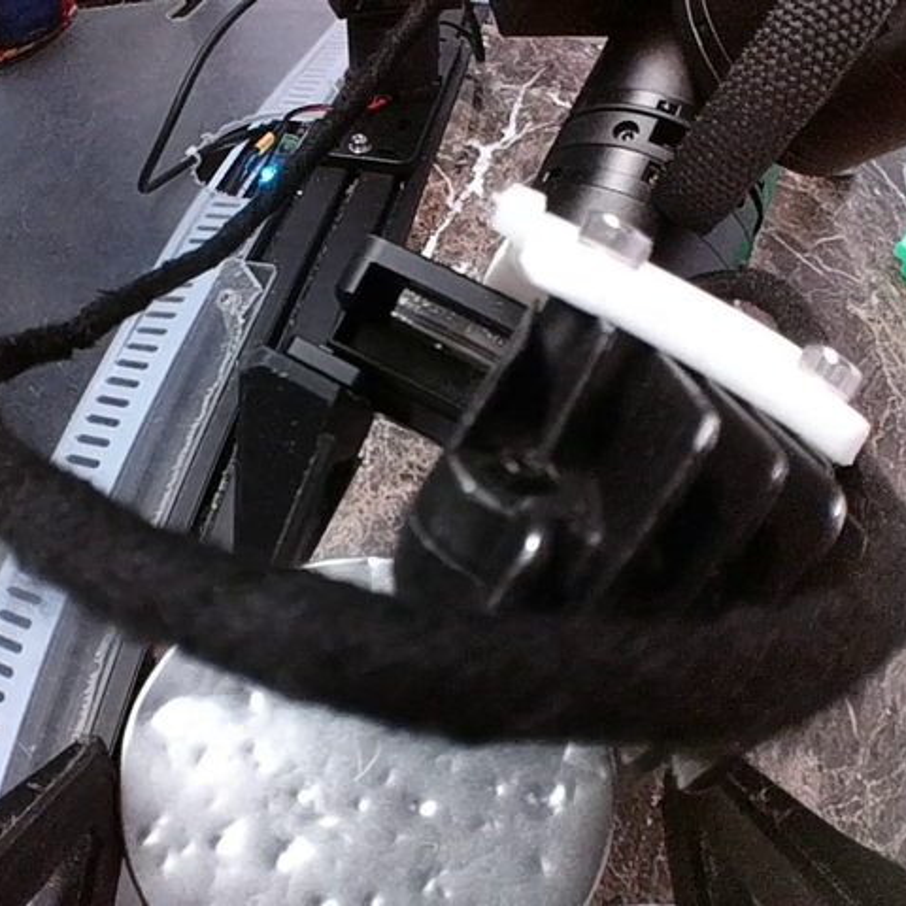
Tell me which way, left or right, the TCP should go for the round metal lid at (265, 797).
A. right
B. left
B
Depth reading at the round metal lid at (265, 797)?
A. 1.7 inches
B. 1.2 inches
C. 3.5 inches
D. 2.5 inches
C
